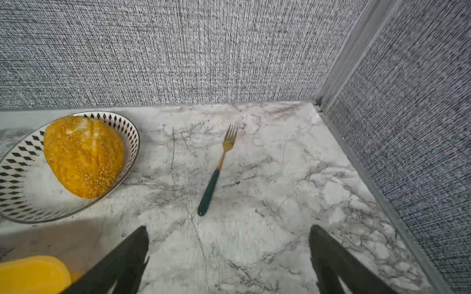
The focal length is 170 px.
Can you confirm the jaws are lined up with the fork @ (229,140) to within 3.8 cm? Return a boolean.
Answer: false
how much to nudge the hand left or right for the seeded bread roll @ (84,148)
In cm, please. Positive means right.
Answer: -22.3
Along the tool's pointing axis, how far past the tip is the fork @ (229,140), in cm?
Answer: 27.9
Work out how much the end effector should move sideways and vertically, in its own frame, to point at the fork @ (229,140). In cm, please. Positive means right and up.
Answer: (-0.3, -7.6)
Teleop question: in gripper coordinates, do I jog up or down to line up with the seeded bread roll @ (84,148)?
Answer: down
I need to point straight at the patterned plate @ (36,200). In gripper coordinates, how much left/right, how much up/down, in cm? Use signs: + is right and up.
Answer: (-30.6, -10.5)
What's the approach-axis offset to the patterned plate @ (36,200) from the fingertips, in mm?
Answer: 129
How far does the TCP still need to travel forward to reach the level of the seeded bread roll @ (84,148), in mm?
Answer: 156
